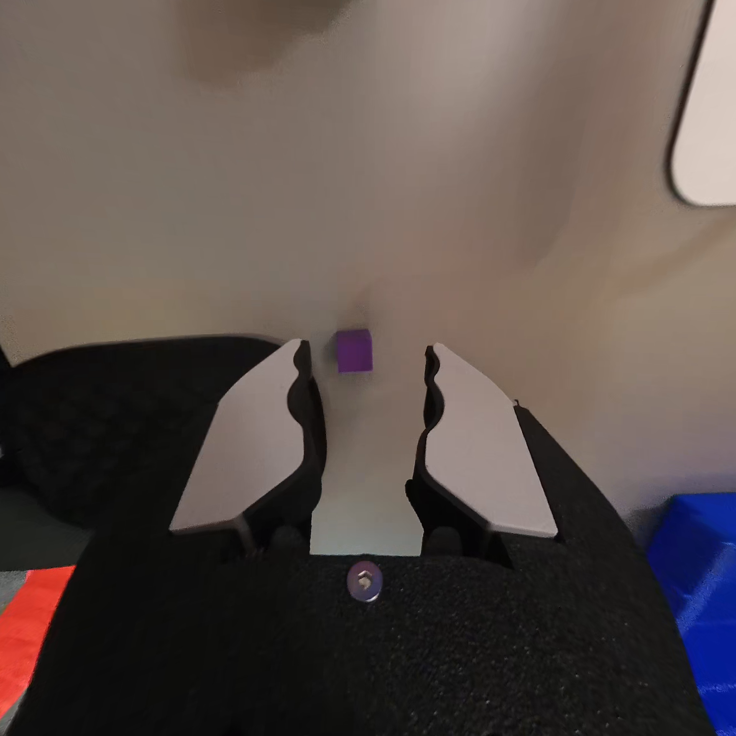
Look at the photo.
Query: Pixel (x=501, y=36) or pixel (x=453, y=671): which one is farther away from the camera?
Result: pixel (x=501, y=36)
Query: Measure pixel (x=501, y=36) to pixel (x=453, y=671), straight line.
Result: 9.0 inches
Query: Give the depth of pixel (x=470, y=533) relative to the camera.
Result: 2.5 inches
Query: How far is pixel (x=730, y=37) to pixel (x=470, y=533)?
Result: 10.4 inches
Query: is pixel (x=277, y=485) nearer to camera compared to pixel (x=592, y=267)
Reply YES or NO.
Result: YES
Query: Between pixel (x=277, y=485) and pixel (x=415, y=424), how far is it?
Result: 6.3 inches
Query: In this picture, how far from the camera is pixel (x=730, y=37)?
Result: 5.9 inches
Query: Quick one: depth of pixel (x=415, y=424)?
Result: 8.6 inches
